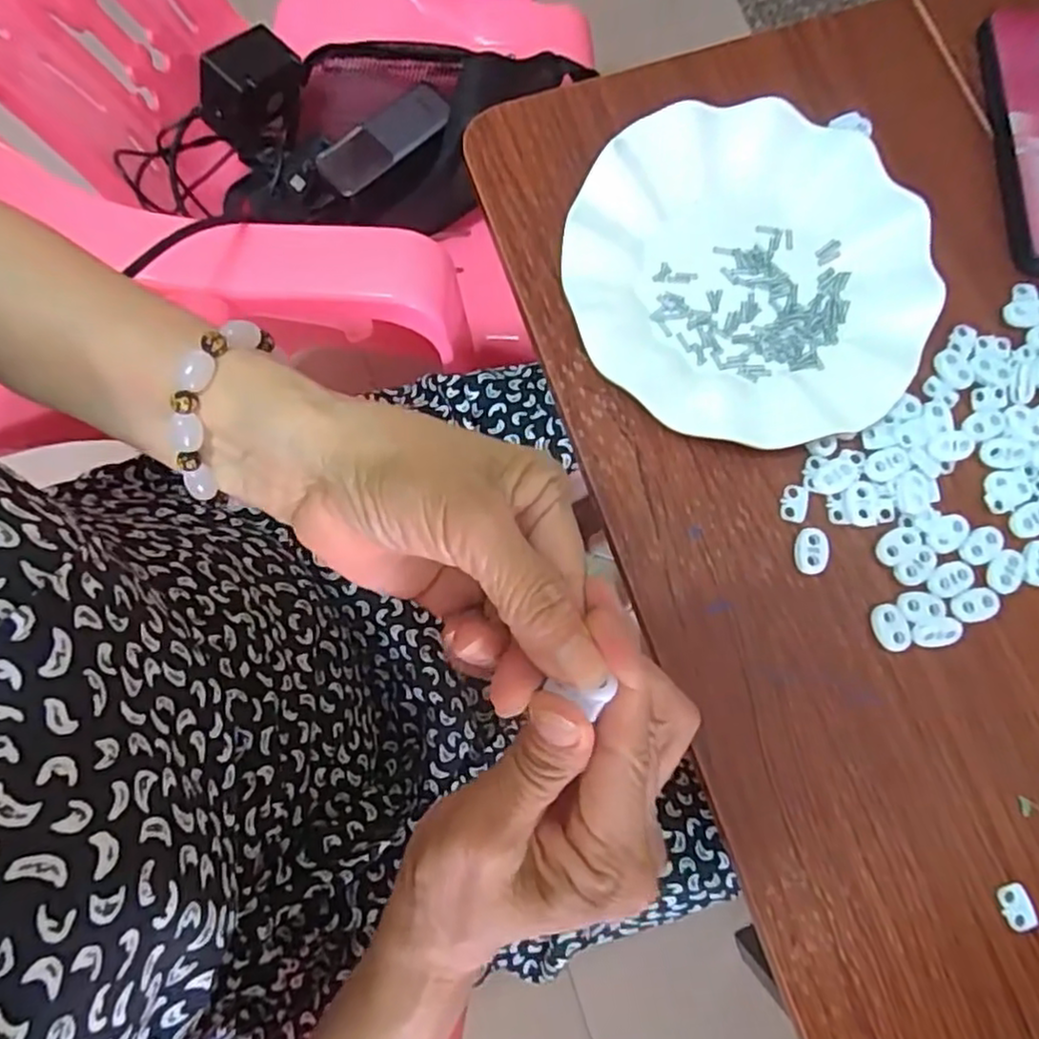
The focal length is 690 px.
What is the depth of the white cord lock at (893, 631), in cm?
33.4
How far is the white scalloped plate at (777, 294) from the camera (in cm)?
35.8
